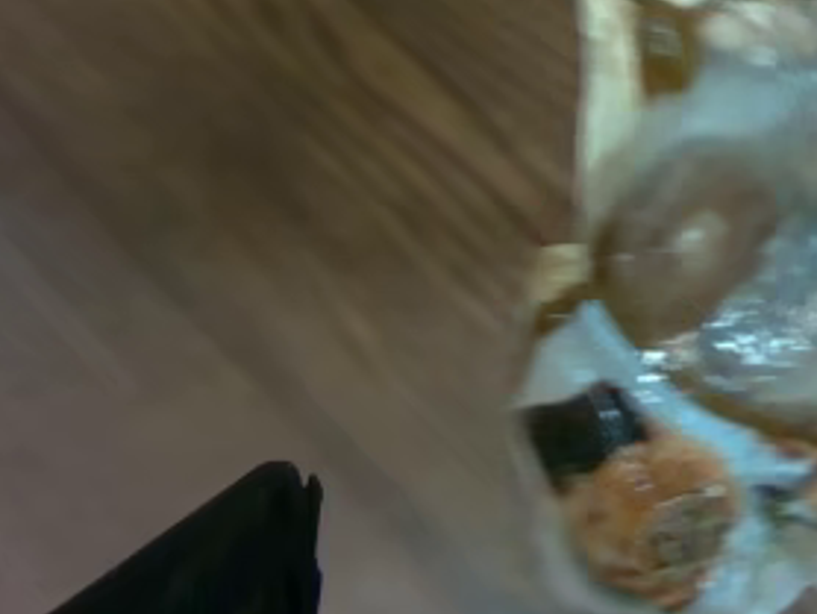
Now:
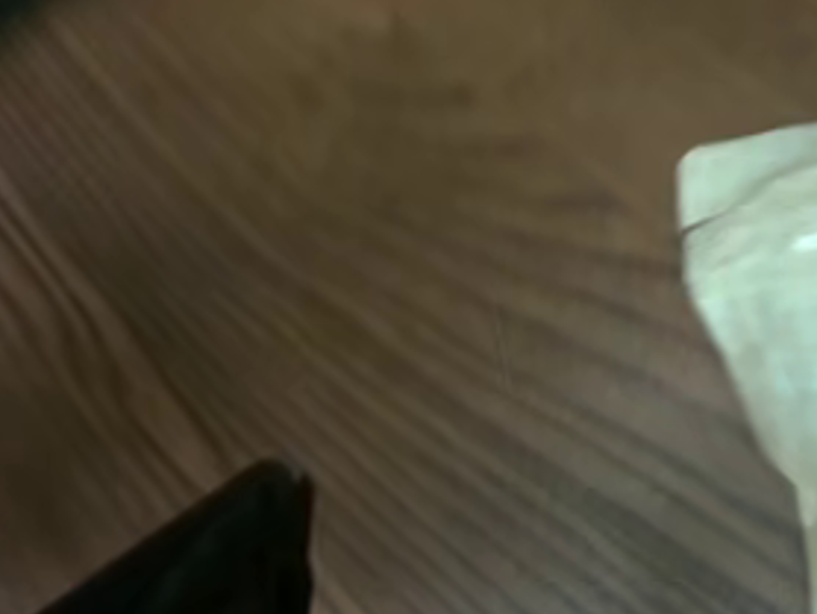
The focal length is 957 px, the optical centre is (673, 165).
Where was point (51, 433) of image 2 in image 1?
[263, 93]
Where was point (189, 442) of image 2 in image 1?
[436, 94]
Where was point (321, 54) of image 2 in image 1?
out of view
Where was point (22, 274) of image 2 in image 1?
out of view
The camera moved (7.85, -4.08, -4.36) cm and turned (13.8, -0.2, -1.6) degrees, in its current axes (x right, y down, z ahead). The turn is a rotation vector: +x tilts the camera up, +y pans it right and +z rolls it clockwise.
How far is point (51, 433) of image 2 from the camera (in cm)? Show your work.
In image 1: (263, 93)
Lens distortion: small
Corrected for the turn = (263, 93) rotated by (-13.8, 0.2, 1.6) degrees = (262, 313)
Shift in x = 262 - 51 = 211 px
Pixels from centre = 262 - 673 = -411 px
Depth = (focal length * move right - pixels from centre * move ahead) / shift = (957 * 7.85 - (-411) * (-4.36)) / 211 = (7512.45 - 1791.96) / 211 = 5720.49 / 211 = 27.1 cm
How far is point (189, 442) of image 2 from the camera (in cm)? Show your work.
In image 1: (436, 94)
Lens distortion: small
Corrected for the turn = (436, 94) rotated by (-13.8, 0.2, 1.6) degrees = (436, 319)
Shift in x = 436 - 189 = 247 px
Pixels from centre = 436 - 673 = -237 px
Depth = (focal length * move right - pixels from centre * move ahead) / shift = (957 * 7.85 - (-237) * (-4.36)) / 247 = (7512.45 - 1033.32) / 247 = 6479.13 / 247 = 26.2 cm
